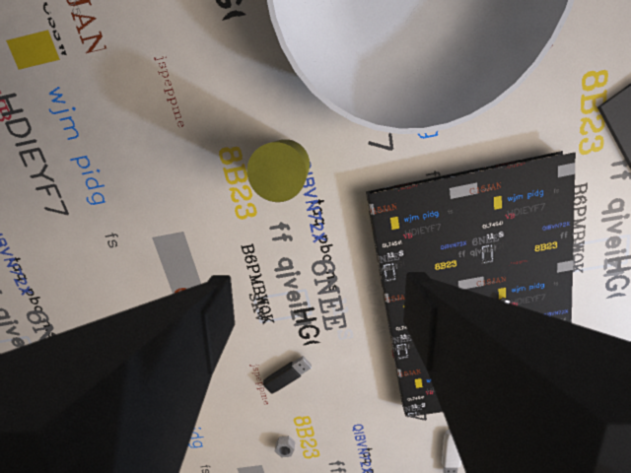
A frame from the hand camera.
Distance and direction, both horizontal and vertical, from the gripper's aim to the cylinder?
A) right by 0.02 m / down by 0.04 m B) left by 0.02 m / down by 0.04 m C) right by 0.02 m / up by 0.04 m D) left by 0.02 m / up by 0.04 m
D) left by 0.02 m / up by 0.04 m
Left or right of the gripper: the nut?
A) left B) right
A) left
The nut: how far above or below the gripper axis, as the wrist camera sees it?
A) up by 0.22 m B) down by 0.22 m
B) down by 0.22 m
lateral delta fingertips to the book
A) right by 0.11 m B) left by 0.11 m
A) right by 0.11 m
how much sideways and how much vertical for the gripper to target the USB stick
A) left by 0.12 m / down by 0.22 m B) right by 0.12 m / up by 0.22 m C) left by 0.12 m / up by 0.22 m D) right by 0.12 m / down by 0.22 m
D) right by 0.12 m / down by 0.22 m
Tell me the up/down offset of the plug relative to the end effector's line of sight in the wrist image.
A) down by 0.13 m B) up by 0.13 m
A) down by 0.13 m
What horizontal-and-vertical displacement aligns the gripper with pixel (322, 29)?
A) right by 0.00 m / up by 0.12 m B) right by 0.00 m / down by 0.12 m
A) right by 0.00 m / up by 0.12 m
